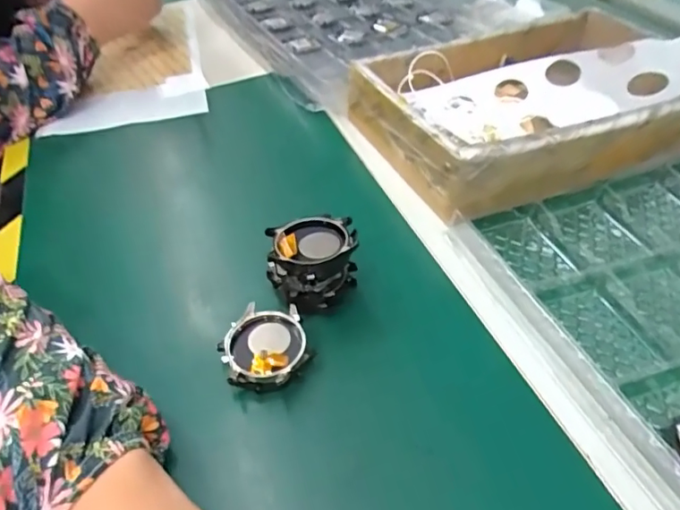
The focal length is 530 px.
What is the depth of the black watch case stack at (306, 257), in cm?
33.4
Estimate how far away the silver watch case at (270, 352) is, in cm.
30.8
